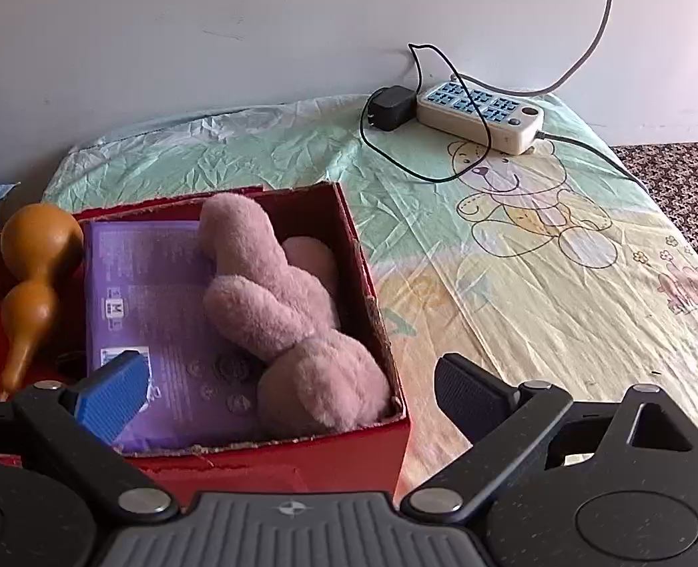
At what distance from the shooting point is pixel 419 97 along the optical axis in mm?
625

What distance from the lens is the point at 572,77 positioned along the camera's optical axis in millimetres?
707

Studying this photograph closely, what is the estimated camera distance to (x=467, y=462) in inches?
2.79

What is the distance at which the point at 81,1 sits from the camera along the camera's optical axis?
50.2 cm

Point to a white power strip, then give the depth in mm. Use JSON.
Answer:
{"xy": [480, 115], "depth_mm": 569}

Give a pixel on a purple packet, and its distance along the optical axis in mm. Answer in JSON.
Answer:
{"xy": [153, 309], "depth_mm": 243}

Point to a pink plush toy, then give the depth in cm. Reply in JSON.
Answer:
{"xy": [287, 309], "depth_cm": 22.8}

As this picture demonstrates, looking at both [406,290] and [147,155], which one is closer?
[406,290]

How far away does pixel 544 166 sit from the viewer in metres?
0.562

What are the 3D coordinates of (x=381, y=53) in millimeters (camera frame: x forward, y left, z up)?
(640, -50, 316)

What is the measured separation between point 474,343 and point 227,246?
227mm

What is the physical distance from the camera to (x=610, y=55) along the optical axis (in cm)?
68.8

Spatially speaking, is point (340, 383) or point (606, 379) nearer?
point (340, 383)

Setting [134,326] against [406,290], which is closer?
[134,326]

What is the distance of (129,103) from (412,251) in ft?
1.492

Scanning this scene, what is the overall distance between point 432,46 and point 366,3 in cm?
11.0

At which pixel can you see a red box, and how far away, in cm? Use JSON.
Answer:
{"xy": [357, 263], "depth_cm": 27.4}

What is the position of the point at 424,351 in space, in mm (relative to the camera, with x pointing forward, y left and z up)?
(385, -59, -53)

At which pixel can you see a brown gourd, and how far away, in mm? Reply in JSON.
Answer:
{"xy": [33, 289], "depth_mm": 240}

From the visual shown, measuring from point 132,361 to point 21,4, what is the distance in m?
0.653

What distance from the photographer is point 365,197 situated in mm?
525

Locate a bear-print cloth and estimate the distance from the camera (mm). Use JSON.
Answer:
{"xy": [547, 269], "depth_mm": 445}

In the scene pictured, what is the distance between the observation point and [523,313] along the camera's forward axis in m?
0.408
